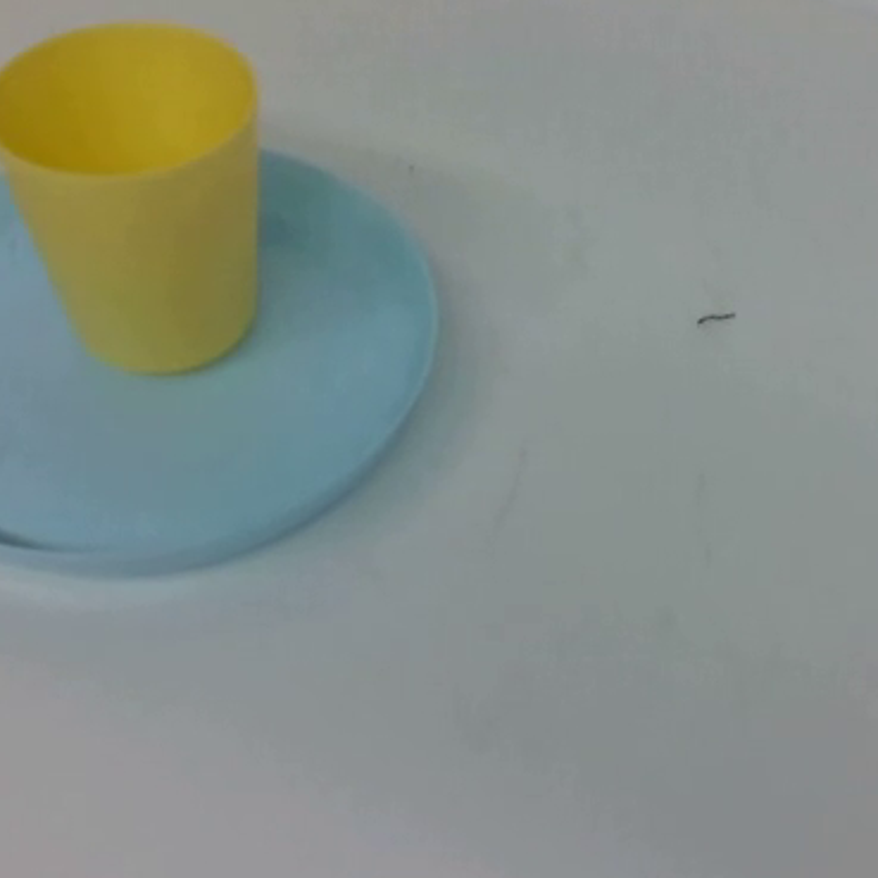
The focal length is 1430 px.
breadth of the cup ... 2.7 inches
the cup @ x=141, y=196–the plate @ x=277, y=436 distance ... 3.4 inches
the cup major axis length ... 4.0 inches
